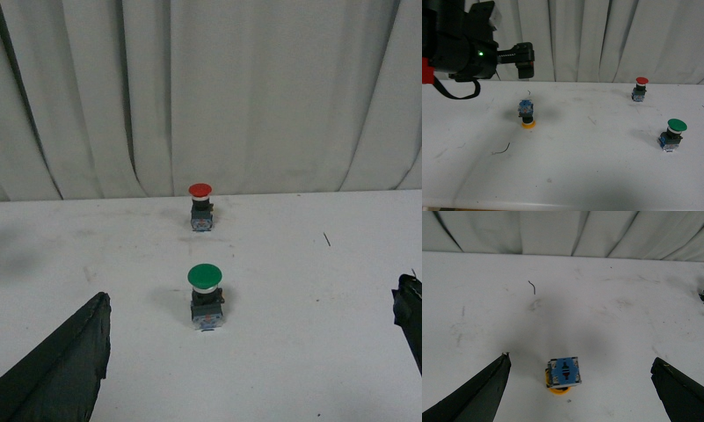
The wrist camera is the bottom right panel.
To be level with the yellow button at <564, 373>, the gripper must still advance 60 mm.
